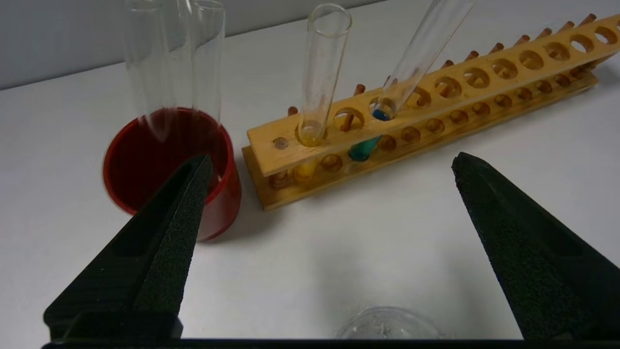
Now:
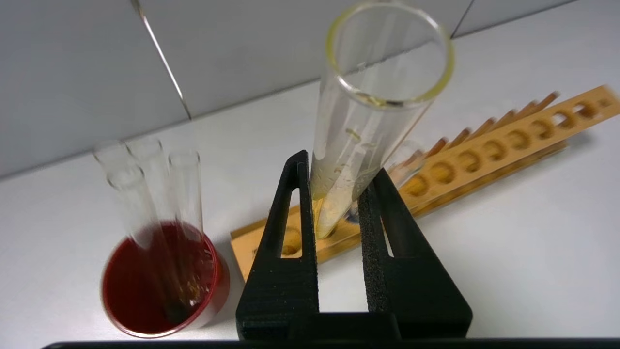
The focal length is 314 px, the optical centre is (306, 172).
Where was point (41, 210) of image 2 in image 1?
[39, 124]
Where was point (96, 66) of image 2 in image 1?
out of view
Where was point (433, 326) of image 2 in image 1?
on the gripper
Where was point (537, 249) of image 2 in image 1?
[567, 181]
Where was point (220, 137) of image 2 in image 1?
[231, 60]
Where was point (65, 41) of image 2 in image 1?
out of view
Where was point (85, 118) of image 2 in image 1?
[89, 23]
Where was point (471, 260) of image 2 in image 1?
hidden
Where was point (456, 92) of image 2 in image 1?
[479, 28]
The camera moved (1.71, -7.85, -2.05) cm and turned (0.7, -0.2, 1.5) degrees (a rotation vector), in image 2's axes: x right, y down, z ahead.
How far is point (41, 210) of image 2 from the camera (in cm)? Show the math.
Match in image 1: (39, 124)
Lens distortion: small
Corrected for the turn = (39, 124) rotated by (-0.7, 0.2, -1.5) degrees = (40, 135)
Shift in y = 135 - 210 = -75 px
Pixels from centre = 135 - 172 = -37 px
Depth = (focal length * move down - pixels from centre * move ahead) / shift = (314 * (-7.85) - (-37) * (-2.05)) / (-75) = (-2464.9 - 75.85) / (-75) = -2540.75 / (-75) = 33.9 cm
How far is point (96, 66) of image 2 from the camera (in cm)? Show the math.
Match in image 1: out of view, so can't triangulate
Depth by eye: about 28.3 cm
